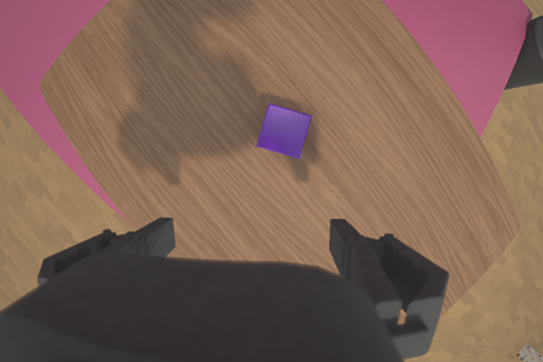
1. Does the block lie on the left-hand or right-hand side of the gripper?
Right.
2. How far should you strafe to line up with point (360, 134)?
Right by 8.9cm.
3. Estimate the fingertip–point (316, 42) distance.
17.3cm.
